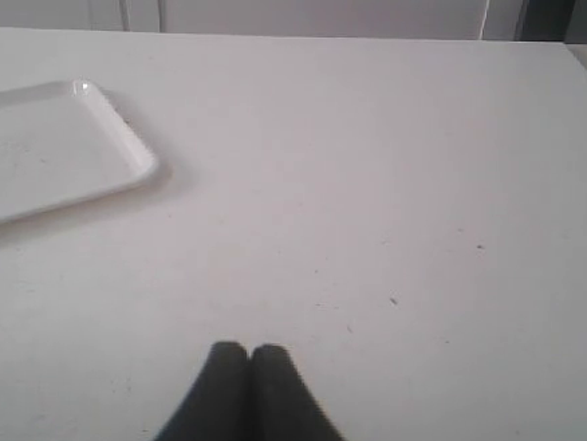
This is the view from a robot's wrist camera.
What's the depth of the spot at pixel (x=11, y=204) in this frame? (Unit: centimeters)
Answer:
That's 43.7 centimeters.
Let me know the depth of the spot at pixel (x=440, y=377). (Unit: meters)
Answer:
0.332 meters or so.
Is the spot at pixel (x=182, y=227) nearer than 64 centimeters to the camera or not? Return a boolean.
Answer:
true
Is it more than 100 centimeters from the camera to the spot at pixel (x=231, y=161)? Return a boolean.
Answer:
false
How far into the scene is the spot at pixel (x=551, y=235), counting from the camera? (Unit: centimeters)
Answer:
43.2 centimeters or so.
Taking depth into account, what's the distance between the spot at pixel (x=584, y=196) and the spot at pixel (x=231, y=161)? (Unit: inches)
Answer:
That's roughly 9.7 inches.
